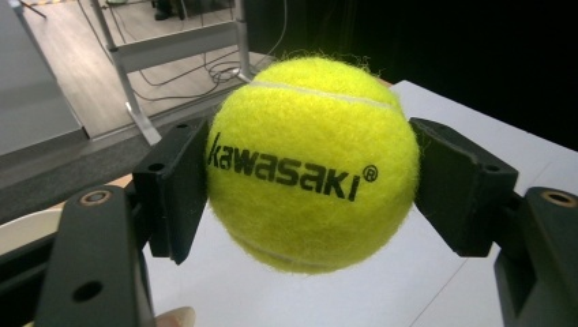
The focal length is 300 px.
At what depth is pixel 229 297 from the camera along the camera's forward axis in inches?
11.35

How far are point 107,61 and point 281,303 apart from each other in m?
2.73

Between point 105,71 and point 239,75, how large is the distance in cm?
106.0

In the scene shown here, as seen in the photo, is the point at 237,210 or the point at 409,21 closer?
the point at 237,210

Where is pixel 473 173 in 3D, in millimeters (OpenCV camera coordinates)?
(49, 3, 77)

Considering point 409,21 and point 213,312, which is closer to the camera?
point 213,312

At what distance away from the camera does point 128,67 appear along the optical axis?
157.0cm

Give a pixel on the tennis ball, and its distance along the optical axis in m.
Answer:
(314, 164), 0.084 m

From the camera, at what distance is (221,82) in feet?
6.94

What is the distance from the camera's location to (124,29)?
301.9cm

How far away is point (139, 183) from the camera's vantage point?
0.249ft

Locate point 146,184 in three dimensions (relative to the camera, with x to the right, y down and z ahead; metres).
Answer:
(-0.036, 0.005, 0.075)

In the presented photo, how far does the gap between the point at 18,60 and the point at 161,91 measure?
2.557 ft

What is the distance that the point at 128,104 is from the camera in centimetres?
178.4

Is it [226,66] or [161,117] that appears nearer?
[161,117]

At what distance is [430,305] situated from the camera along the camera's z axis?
28.8cm

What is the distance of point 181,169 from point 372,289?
27.5cm

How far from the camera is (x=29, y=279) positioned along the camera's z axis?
0.213ft
